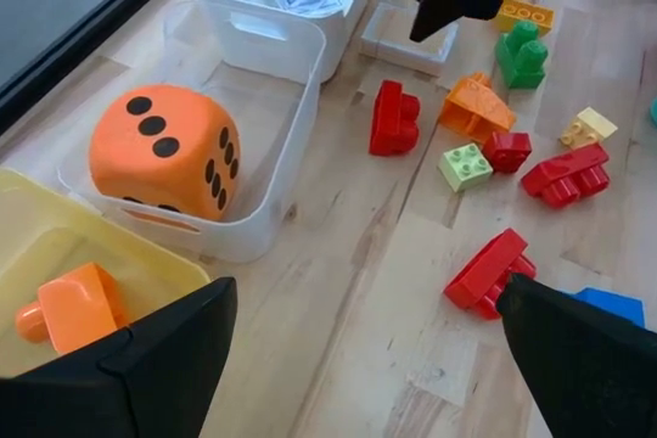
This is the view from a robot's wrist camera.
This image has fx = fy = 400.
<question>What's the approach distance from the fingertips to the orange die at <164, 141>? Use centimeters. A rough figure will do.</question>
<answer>16</answer>
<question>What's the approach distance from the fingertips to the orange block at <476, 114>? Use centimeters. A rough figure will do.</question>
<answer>27</answer>
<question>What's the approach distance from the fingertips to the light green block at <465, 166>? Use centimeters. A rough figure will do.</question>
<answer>23</answer>
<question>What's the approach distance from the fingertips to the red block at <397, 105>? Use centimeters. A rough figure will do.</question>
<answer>27</answer>
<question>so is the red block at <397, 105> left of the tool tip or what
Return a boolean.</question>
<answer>false</answer>
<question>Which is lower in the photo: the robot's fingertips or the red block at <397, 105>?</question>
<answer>the robot's fingertips</answer>
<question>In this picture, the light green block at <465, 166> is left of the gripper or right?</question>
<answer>right</answer>
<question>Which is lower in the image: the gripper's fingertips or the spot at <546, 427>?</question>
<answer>the spot at <546, 427></answer>
